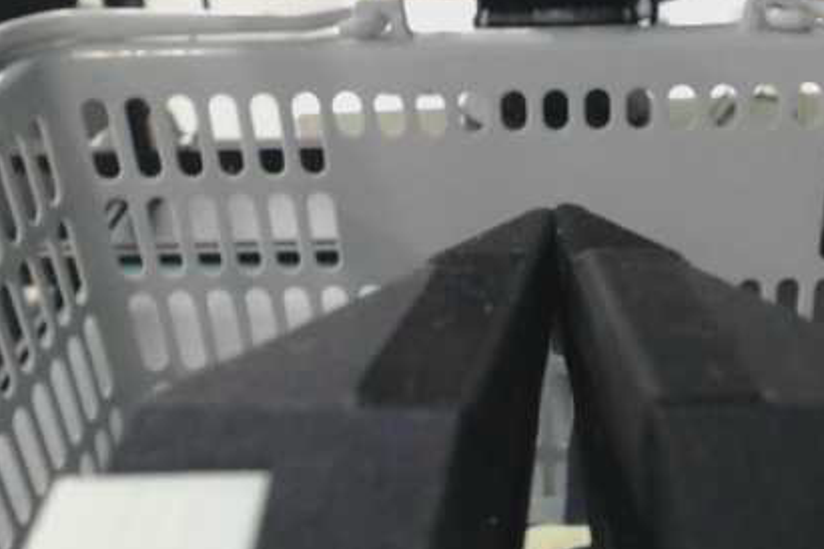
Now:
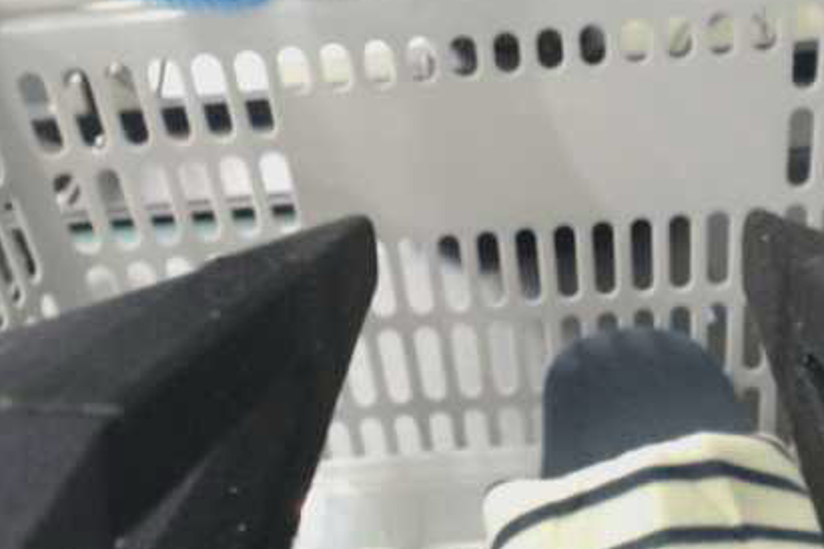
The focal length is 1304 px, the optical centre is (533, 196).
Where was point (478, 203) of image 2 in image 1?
hidden
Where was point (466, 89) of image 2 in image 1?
[514, 143]
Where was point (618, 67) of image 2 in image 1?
[663, 131]
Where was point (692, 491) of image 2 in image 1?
hidden
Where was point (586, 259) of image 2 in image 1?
hidden
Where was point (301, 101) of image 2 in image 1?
[352, 145]
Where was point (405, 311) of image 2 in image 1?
hidden
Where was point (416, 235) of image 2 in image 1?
hidden
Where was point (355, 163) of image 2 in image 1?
[400, 208]
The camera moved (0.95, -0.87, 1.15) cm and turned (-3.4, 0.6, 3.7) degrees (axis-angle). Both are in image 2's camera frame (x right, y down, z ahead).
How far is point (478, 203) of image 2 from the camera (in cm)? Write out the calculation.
Same point in image 1: hidden, so can't triangulate
Depth by eye: about 48.7 cm
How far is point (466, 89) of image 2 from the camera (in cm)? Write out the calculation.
Same point in image 1: (514, 143)
Lens distortion: small
Corrected for the turn = (514, 143) rotated by (3.4, -0.6, -3.7) degrees = (494, 67)
Shift in x = 494 - 466 = 28 px
Pixels from centre = 494 - 533 = -39 px
Depth = (focal length * move right - pixels from centre * move ahead) / shift = (1304 * 0.95 - (-39) * 1.15) / 28 = (1238.8 - (-44.85)) / 28 = 1283.65 / 28 = 45.8 cm
